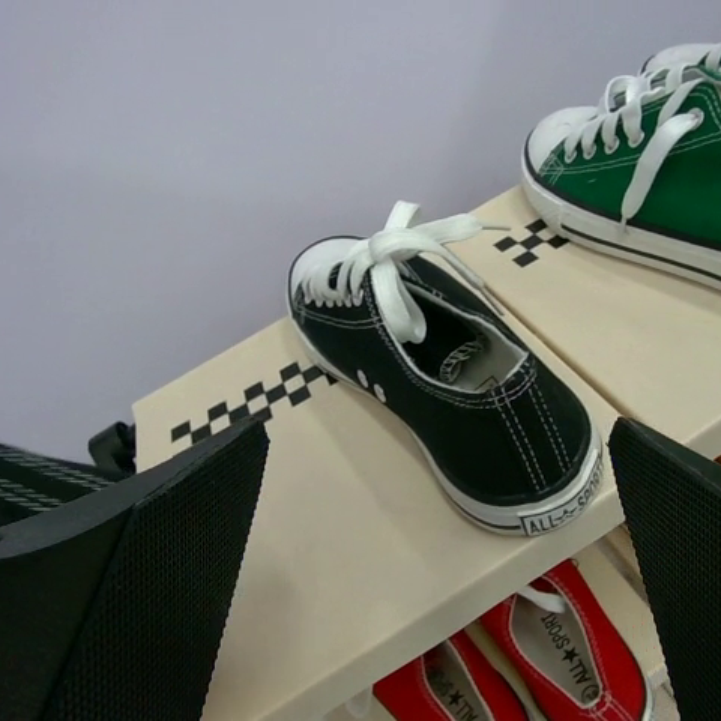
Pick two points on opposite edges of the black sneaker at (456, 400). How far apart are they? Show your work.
Actual size ≈ 13.2 cm
Opposite edges: (367, 239), (531, 534)
Size in the image = √((531 - 367)² + (534 - 239)²) = 338 px
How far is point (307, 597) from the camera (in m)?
0.24
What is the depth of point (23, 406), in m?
0.42
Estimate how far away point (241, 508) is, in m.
0.14
